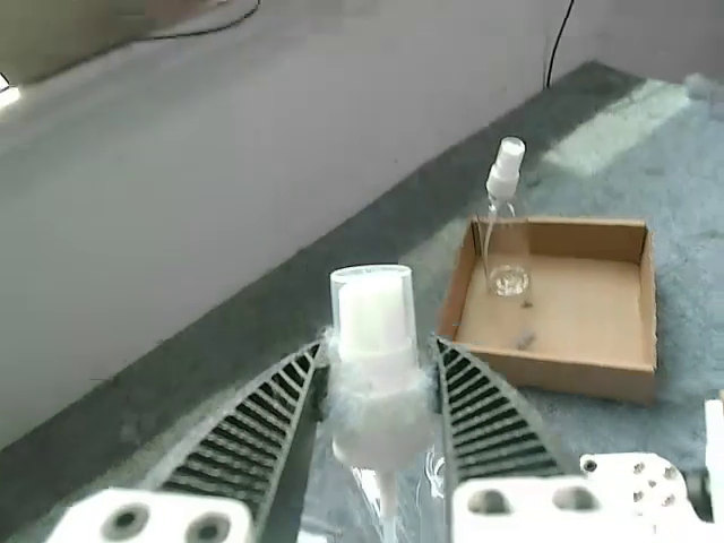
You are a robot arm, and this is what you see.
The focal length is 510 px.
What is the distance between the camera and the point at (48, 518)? About 42.7 centimetres from the camera.
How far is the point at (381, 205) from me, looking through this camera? Somewhere near 61.2 centimetres.
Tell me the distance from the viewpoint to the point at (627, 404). It's 37.5 centimetres away.
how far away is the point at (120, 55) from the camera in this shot I'd say 38.1 centimetres.
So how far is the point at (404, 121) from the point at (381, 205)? I get 10.0 centimetres.
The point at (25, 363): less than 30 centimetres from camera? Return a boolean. false
